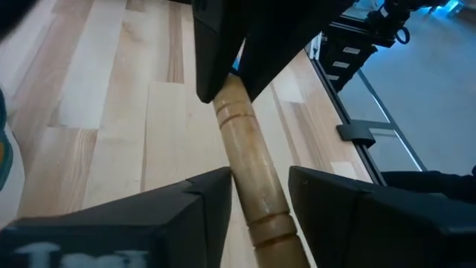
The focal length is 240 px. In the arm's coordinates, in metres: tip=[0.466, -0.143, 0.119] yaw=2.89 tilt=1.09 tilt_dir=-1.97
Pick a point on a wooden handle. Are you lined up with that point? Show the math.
Wooden handle: pixel (270, 222)
Going straight down, the gripper lands at: (261, 178)
Offset right in the image ≈ -0.002 m
Offset up in the image ≈ -0.026 m
Image right, in the arm's axes = (cos(yaw), sin(yaw)) = (cos(2.89), sin(2.89)) = (-0.969, 0.249)
Image up, in the arm's axes = (-sin(yaw), cos(yaw)) = (-0.249, -0.969)
Move = offset right × image right + offset up × image up = -0.002 × (-0.969, 0.249) + (-0.026) × (-0.249, -0.969) = (0.008, 0.025) m
Goal = tip + move = (0.466, -0.143) + (0.008, 0.025) = (0.474, -0.118) m
Length of the move = √(0.008² + 0.025²) = 0.026 m
Lined up (within 0.02 m)? 0.026 ≥ 0.02, so no
